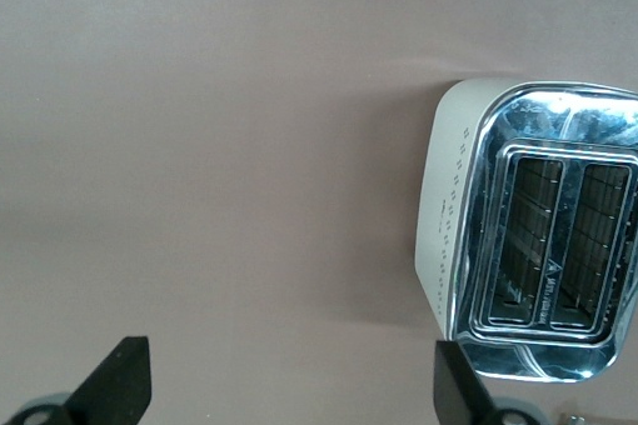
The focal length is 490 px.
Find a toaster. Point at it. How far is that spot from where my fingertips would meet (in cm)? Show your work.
Where the fingertips would meet: at (296, 350), depth ~ 16.4 cm
Toaster: at (546, 171), depth ~ 38.3 cm
Ahead = object depth - fingertip depth = 38.3 - 16.4 = 21.9 cm
Right of the fingertips ~ 18.3 cm
Down from the fingertips ~ -6.2 cm
Distance = sqrt(ahead**2 + right**2 + down**2) = sqrt(21.9**2 + 18.3**2 + (-6.2)**2) = 29.2 cm
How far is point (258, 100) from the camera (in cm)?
52.7
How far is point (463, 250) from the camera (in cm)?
38.4
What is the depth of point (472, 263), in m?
0.385
